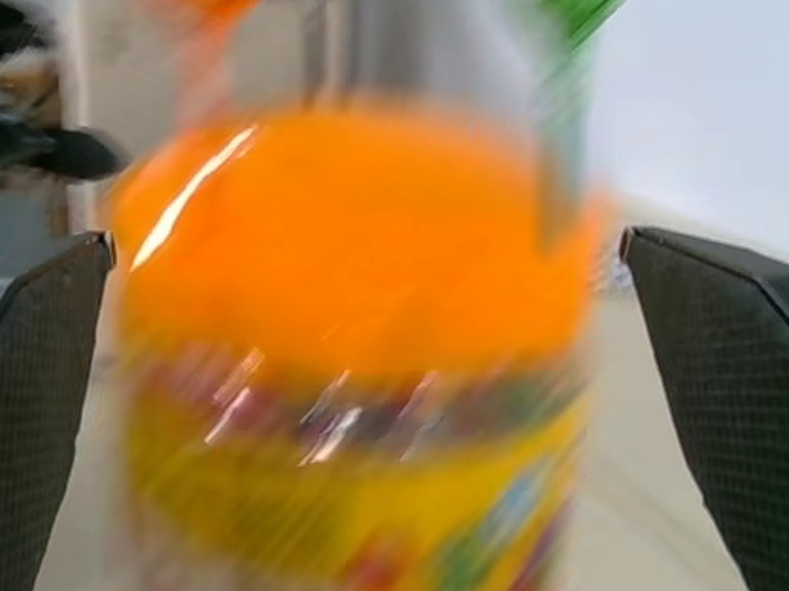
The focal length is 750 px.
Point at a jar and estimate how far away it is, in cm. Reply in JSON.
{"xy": [327, 503], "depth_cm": 16.2}
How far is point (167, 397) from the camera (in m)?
0.174
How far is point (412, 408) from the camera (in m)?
0.156
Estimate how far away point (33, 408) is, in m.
0.074
